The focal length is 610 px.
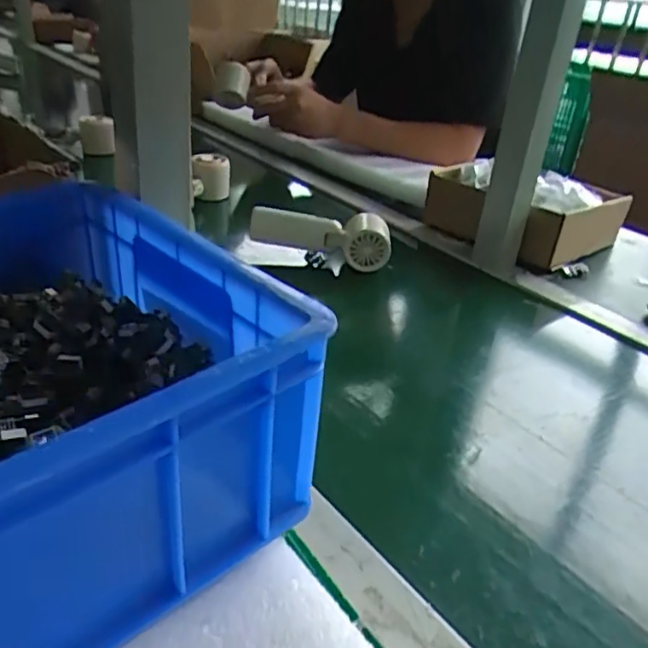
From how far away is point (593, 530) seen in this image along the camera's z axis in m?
1.508

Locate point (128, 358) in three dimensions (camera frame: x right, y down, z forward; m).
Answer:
(-0.114, 0.020, 0.356)

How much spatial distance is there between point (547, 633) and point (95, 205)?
15.63 inches

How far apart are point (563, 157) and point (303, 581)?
102.84 inches

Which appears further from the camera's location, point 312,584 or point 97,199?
point 97,199

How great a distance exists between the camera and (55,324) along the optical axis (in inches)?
13.80

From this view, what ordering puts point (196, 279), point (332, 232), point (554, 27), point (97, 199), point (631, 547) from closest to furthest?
point (196, 279)
point (97, 199)
point (554, 27)
point (332, 232)
point (631, 547)

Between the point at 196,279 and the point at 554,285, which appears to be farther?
the point at 554,285

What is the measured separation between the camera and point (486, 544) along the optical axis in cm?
38.6

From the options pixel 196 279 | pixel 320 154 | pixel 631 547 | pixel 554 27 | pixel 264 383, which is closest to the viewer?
pixel 264 383

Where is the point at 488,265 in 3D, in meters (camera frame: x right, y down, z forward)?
(0.204, -0.073, 0.760)

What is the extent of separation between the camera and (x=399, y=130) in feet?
4.024

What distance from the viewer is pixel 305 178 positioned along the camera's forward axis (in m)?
1.071

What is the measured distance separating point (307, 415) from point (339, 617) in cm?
9.8

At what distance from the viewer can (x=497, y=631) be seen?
335 millimetres

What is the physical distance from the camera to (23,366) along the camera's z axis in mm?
342

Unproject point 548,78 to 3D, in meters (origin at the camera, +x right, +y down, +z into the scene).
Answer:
(0.233, -0.255, 0.633)

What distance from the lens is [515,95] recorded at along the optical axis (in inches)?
25.38

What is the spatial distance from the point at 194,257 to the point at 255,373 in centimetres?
12.8

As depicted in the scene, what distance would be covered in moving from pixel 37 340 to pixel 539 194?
0.631m

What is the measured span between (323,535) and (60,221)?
10.98 inches

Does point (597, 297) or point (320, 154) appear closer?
point (597, 297)

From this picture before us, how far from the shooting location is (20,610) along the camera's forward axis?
228 millimetres
